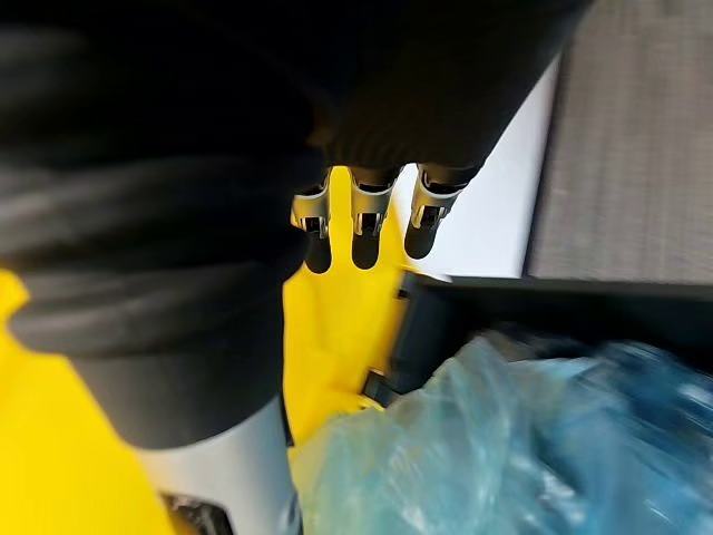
**Question:** From where the camera sits, does pixel (277, 309) lie nearer than pixel (664, 30)?
**Answer:** yes

**Question:** From where the camera sits, does pixel (304, 158) lie nearer than pixel (617, 126)?
**Answer:** yes

**Question:** From where the camera sits, does pixel (541, 255) lie nearer than pixel (280, 287)?
**Answer:** no

**Question:** What is the depth value of pixel (205, 281)? Tell me briefly.
**Answer:** 5.1 centimeters.

**Question:** How far apart, point to point, are pixel (664, 30) and pixel (304, 158)? Tell me briefly.
**Answer:** About 90.9 centimeters, straight-line.

